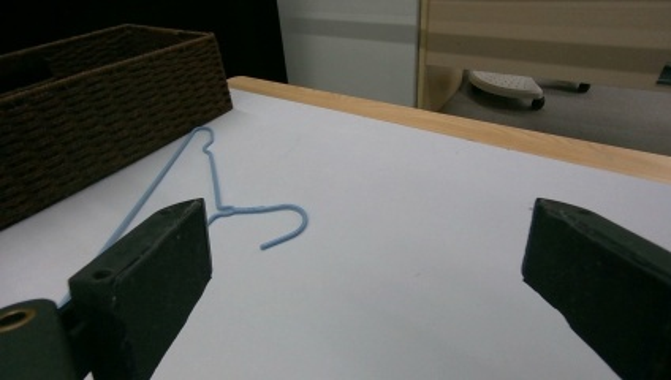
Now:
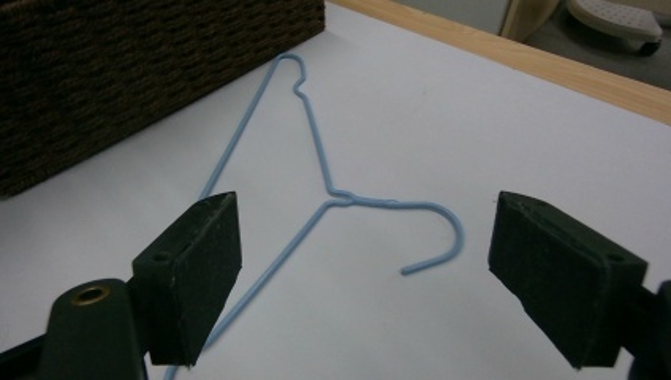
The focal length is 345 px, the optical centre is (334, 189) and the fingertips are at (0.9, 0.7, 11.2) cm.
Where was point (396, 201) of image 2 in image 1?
[263, 207]
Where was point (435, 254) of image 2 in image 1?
[287, 232]
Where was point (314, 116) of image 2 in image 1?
[215, 164]
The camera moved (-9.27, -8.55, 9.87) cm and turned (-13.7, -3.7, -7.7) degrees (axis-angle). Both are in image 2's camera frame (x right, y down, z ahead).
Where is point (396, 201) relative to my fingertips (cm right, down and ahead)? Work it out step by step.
Match in image 1: (263, 207)
Lens distortion: small
With the camera's turn undone = (263, 207) rotated by (13.7, 3.7, 7.7) degrees = (289, 116)
Disparity in x = 289 - 396 = -107 px
Pixels from centre = 289 - 334 = -45 px
Depth = (focal length · move right - pixels from centre · move ahead) / disparity = (345 · (-9.27) - (-45) · 9.87) / (-107) = (-3198.15 - (-444.15)) / (-107) = -2754 / (-107) = 25.7 cm
Right of the camera = (x - centre x) · depth / focal length = (396 - 334) · 25.7 / 345 = 4.6 cm
Down from the camera = (y - centre y) · depth / focal length = (201 - 189) · 25.7 / 345 = 0.9 cm
From the fingertips = (right, down, depth) - fingertips = (4.6, 0.9, 25.7) - (0.9, 0.7, 11.2) = (3.7, 0.2, 14.5) cm
Between the fingers? no
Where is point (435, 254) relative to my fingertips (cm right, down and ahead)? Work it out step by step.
Match in image 1: (287, 232)
Lens distortion: small
With the camera's turn undone = (287, 232) rotated by (13.7, 3.7, 7.7) degrees = (310, 144)
Disparity in x = 310 - 435 = -125 px
Pixels from centre = 310 - 334 = -24 px
Depth = (focal length · move right - pixels from centre · move ahead) / disparity = (345 · (-9.27) - (-24) · 9.87) / (-125) = (-3198.15 - (-236.88)) / (-125) = -2961.27 / (-125) = 23.7 cm
Right of the camera = (x - centre x) · depth / focal length = (435 - 334) · 23.7 / 345 = 6.9 cm
Down from the camera = (y - centre y) · depth / focal length = (254 - 189) · 23.7 / 345 = 4.5 cm
From the fingertips = (right, down, depth) - fingertips = (6.9, 4.5, 23.7) - (0.9, 0.7, 11.2) = (6.0, 3.8, 12.5) cm
Between the fingers? no
